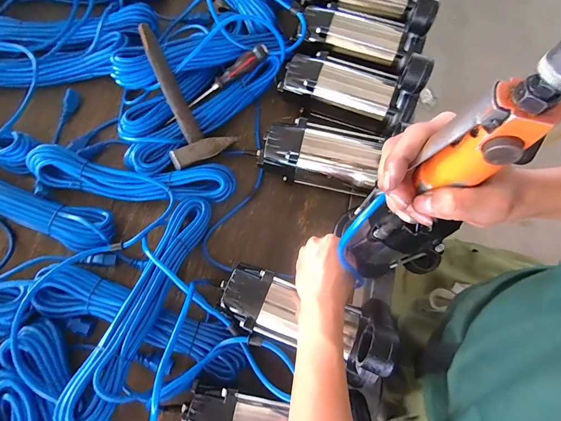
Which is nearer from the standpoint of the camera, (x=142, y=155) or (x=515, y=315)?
(x=515, y=315)

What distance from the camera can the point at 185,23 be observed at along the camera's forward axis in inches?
27.53

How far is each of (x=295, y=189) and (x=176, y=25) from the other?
446 mm

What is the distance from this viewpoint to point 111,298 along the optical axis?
19.40 inches

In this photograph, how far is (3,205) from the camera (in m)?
0.526

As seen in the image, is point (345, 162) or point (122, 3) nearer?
point (345, 162)

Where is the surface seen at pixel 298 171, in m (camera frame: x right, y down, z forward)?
(0.032, -0.068, 0.568)

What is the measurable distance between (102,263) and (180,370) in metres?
0.213

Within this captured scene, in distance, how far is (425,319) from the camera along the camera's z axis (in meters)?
0.496

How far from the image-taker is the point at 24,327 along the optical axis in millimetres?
471

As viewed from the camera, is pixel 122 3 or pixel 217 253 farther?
pixel 122 3

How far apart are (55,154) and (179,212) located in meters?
0.237

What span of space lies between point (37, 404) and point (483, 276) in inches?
26.97

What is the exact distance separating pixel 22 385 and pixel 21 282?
145 mm

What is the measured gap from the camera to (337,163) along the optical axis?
21.53 inches

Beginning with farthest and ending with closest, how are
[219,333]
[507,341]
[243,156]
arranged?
[243,156] → [219,333] → [507,341]

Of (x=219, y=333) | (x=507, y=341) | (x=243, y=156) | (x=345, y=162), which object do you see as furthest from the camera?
(x=243, y=156)

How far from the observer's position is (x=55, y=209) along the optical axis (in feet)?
1.754

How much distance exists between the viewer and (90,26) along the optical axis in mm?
649

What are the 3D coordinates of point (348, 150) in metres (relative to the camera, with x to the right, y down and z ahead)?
(0.113, -0.101, 0.551)

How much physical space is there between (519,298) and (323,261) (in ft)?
0.724

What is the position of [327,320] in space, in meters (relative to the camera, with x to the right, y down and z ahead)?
(0.053, 0.126, 0.376)

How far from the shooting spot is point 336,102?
0.601m
